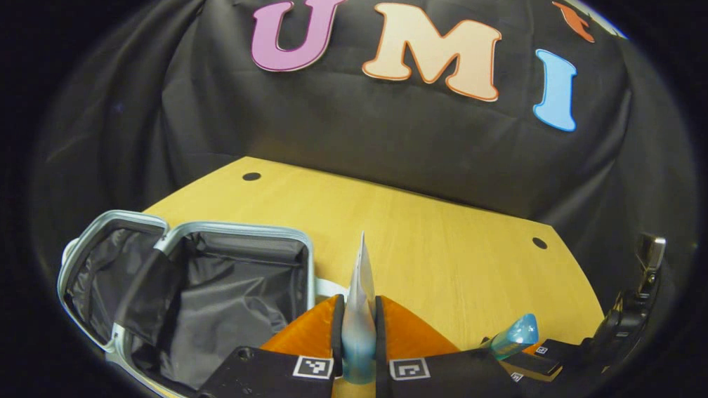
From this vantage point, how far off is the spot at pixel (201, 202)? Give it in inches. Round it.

18

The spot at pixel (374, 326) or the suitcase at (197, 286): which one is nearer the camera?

spot at pixel (374, 326)

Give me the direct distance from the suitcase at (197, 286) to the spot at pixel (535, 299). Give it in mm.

579

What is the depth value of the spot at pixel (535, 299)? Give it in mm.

280

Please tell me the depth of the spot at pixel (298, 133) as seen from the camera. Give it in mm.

622

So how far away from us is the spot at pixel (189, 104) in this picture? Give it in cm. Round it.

62

